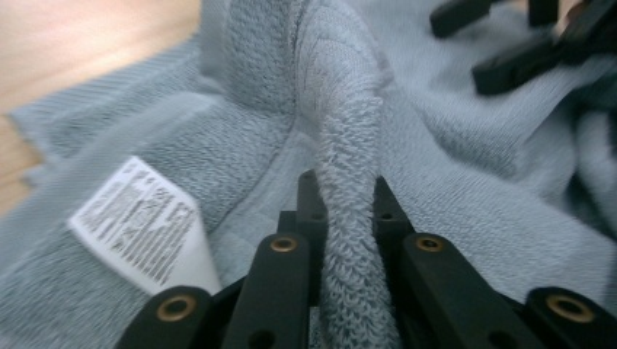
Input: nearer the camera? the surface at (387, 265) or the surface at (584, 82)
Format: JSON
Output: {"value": "surface at (387, 265)"}
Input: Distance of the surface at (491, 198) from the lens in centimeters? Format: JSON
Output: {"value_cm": 14}
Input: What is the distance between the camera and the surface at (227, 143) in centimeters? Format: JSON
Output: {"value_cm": 14}
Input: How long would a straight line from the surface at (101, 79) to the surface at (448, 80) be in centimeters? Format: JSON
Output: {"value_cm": 19}
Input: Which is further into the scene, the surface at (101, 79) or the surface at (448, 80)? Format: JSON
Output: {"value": "surface at (448, 80)"}
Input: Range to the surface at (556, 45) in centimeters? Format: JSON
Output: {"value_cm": 16}
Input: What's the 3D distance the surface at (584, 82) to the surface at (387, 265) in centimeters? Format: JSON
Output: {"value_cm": 17}
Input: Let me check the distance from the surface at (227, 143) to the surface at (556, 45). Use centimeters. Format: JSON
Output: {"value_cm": 17}
